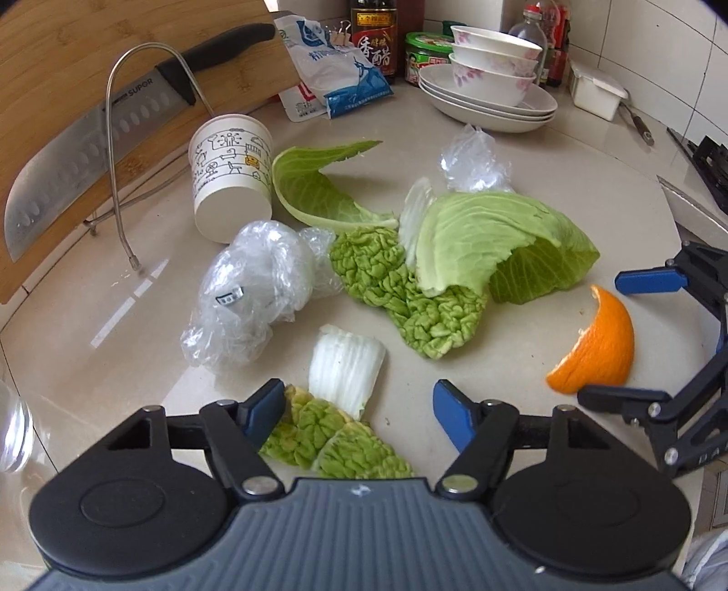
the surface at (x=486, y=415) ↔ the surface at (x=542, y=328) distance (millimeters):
119
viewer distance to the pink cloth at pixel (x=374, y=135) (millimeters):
no pink cloth in this image
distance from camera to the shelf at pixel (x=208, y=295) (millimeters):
no shelf in this image
